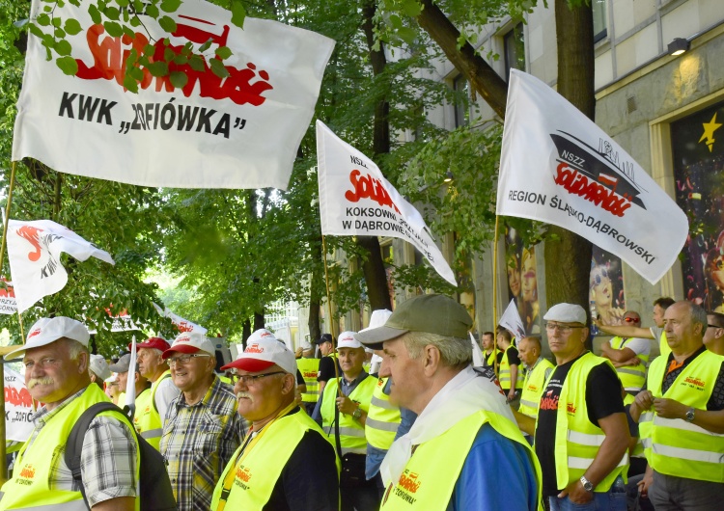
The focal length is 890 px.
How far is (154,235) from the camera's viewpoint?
47.5ft

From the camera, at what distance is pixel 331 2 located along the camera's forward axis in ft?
60.6

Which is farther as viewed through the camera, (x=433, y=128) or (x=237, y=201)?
(x=237, y=201)

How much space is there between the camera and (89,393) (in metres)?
4.27

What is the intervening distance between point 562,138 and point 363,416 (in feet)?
11.0

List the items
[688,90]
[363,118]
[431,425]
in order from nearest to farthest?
[431,425] < [688,90] < [363,118]

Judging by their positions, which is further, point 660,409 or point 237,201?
point 237,201

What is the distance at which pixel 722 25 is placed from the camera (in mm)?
12180

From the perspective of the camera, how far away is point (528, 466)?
2803 mm

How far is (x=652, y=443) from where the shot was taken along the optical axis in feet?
21.1

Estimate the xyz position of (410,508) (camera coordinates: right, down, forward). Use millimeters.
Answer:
(155, 806, 2820)

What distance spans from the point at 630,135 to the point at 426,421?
13.0 m

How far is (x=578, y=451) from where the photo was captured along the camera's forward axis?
5.82 meters

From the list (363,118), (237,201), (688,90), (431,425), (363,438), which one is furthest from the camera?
(237,201)

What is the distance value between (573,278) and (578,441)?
329 centimetres

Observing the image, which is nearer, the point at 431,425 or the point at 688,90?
the point at 431,425

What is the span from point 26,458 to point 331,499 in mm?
1389

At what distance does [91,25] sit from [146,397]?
3240mm

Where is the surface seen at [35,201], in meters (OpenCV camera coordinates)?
(-4.20, -0.70, 11.41)

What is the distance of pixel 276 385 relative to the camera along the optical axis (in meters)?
4.62

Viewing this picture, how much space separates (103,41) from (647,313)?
10.9 metres

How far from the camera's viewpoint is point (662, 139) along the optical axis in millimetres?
14188

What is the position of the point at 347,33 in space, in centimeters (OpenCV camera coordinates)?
(-31, -468, 1864)
